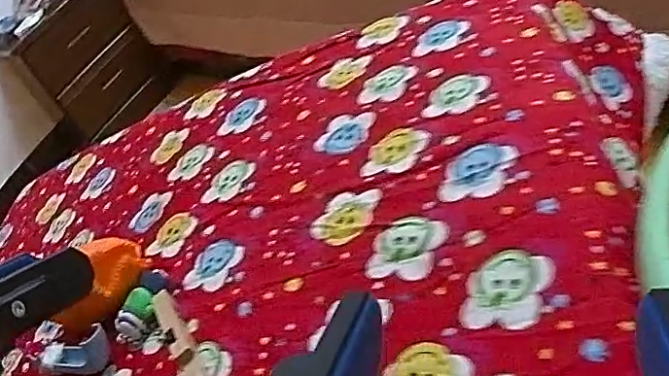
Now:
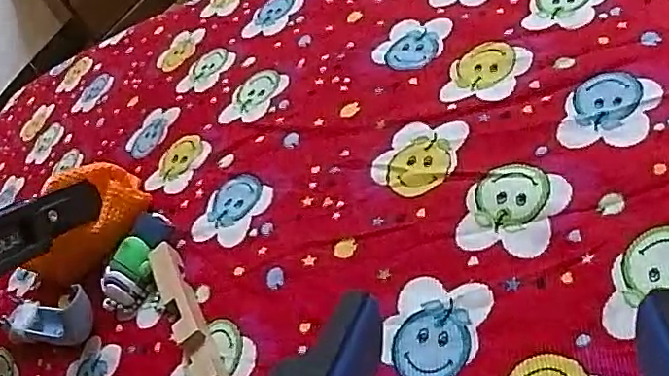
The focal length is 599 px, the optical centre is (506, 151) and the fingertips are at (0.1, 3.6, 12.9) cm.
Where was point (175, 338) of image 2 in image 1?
[172, 357]
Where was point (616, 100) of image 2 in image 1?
[483, 164]
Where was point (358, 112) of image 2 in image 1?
[304, 188]
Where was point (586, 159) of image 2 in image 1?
[459, 208]
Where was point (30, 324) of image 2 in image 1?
[58, 359]
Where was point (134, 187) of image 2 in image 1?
[138, 253]
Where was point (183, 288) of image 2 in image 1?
[178, 322]
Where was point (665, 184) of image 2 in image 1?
[510, 220]
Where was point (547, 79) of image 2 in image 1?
[438, 152]
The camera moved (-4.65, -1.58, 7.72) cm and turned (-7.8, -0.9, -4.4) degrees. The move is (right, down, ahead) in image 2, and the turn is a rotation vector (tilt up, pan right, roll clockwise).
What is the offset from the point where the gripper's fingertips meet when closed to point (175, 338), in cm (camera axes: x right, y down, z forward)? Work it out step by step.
Same point in image 1: (172, 357)
Lens distortion: too large to triangulate
Depth by eye ≈ 19.0 cm
Right of the camera ≈ -12.3 cm
Down from the camera ≈ 6.9 cm
Offset = (right, down, depth) - fingertips = (-12.3, 6.9, 19.0) - (0.1, 3.6, 12.9) = (-12.4, 3.3, 6.1) cm
If I closed now, would that point be between the fingertips? no
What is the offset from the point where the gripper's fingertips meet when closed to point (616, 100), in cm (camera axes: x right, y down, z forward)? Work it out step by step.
Same point in image 1: (483, 164)
Lens distortion: small
With the camera's turn undone = (483, 164) rotated by (7.8, 0.9, 4.4) degrees = (495, 81)
Parallax in x = 495 - 616 = -121 px
Pixels from centre = 495 - 506 = -11 px
Depth = (focal length · move right - pixels from centre · move ahead) / parallax = (599 · (-4.65) - (-11) · 7.72) / (-121) = (-2785.35 - (-84.92)) / (-121) = -2700.43 / (-121) = 22.3 cm
Right of the camera = (x - centre x) · depth / focal length = (616 - 506) · 22.3 / 599 = 4.1 cm
Down from the camera = (y - centre y) · depth / focal length = (100 - 151) · 22.3 / 599 = -1.9 cm
Offset = (right, down, depth) - fingertips = (4.1, -1.9, 22.3) - (0.1, 3.6, 12.9) = (4.0, -5.5, 9.4) cm
If I closed now, would that point be between the fingertips? no
